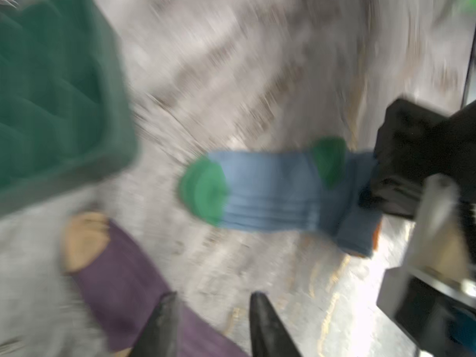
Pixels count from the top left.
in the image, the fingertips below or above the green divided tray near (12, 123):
below
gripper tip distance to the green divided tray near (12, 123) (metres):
0.381
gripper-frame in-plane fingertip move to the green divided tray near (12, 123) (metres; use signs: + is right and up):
-0.264, -0.025
